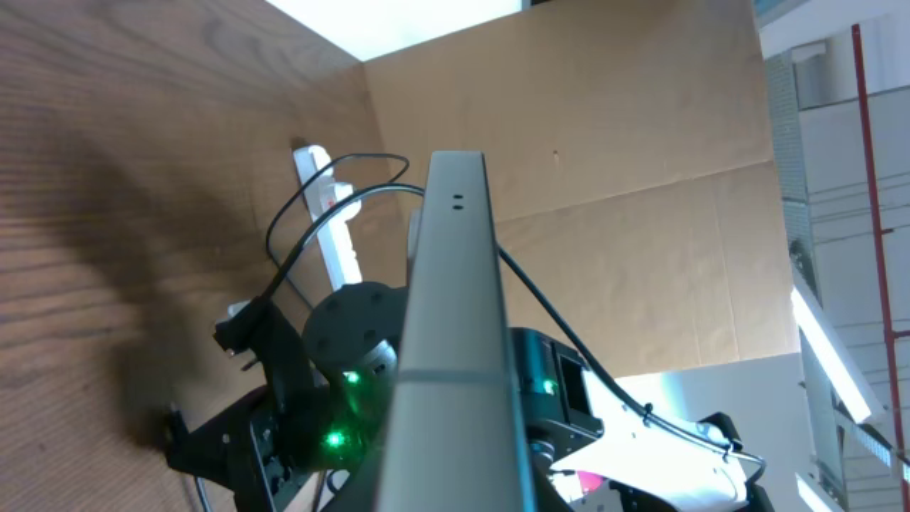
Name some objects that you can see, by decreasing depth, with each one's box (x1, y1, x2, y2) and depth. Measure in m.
1. fluorescent ceiling light: [791, 267, 884, 424], 2.470 m
2. brown cardboard sheet: [496, 162, 798, 375], 0.972 m
3. brown cardboard sheet: [365, 0, 772, 220], 0.944 m
4. white power strip: [293, 145, 363, 290], 0.634 m

